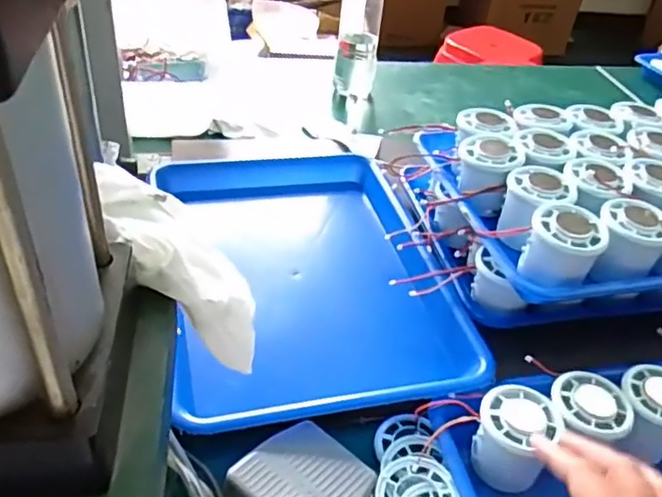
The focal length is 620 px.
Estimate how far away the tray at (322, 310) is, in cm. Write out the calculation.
Opposite edges: (175, 361), (495, 361)
Physical size ≈ 29.3 cm
Size in the image = 495 - 175 = 320 px
Distance = focal length · physical size / size in the image = 620 · 29.3 / 320 = 56.8 cm
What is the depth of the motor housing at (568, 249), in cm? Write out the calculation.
Opposite edges: (575, 205), (549, 286)
Physical size ≈ 6.6 cm
Size in the image = √((575 - 549)² + (286 - 205)²) = 85 px
Distance = focal length · physical size / size in the image = 620 · 6.6 / 85 = 48.1 cm
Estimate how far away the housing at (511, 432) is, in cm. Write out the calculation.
Opposite edges: (517, 384), (517, 493)
Physical size ≈ 7.7 cm
Size in the image = 493 - 384 = 109 px
Distance = focal length · physical size / size in the image = 620 · 7.7 / 109 = 43.8 cm
